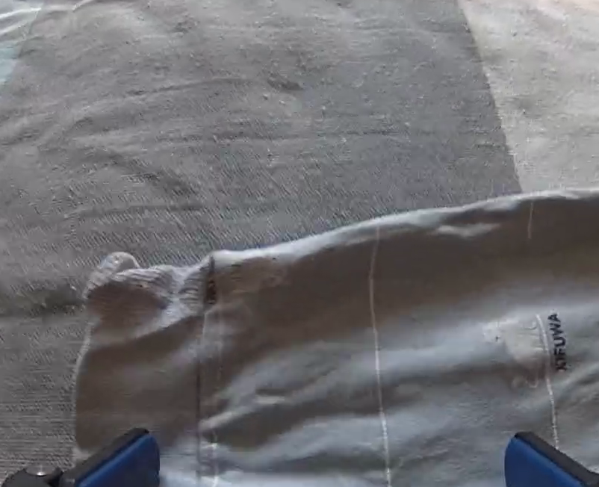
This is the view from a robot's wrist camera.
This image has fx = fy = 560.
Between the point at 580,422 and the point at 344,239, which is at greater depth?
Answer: The point at 344,239.
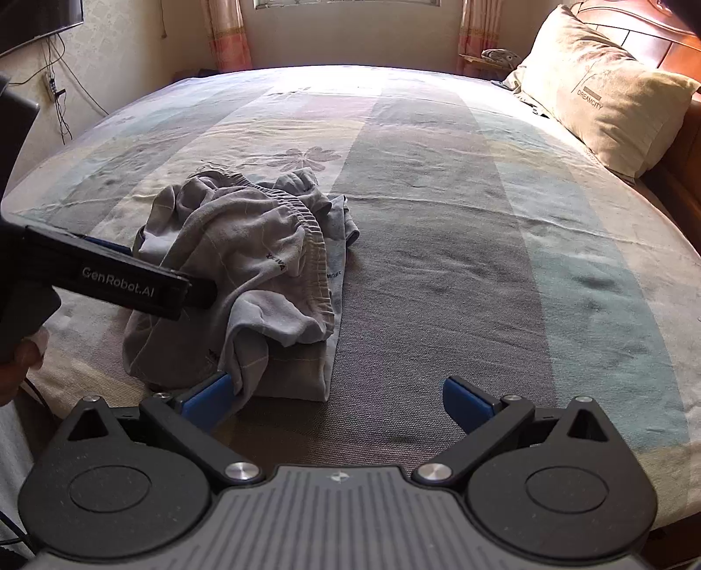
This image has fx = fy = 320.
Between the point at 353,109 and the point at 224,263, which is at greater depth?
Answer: The point at 353,109.
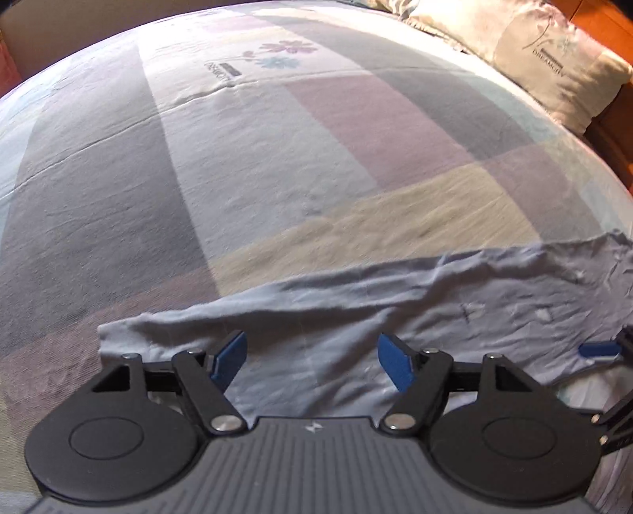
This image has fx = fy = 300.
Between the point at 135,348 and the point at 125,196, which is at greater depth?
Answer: The point at 125,196.
